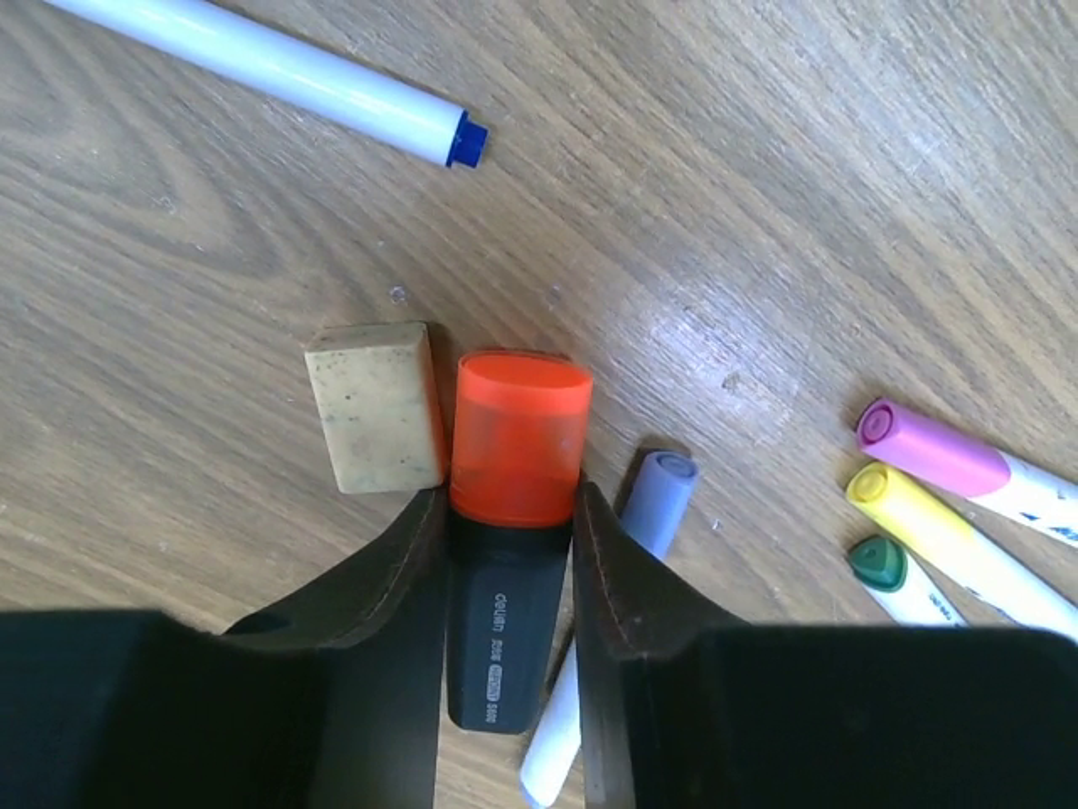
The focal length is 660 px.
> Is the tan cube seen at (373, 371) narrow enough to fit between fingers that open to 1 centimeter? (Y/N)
N
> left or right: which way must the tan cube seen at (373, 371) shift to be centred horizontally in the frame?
right
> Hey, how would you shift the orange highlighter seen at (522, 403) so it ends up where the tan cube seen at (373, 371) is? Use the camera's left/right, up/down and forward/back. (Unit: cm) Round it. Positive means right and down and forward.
-3, -1, +0
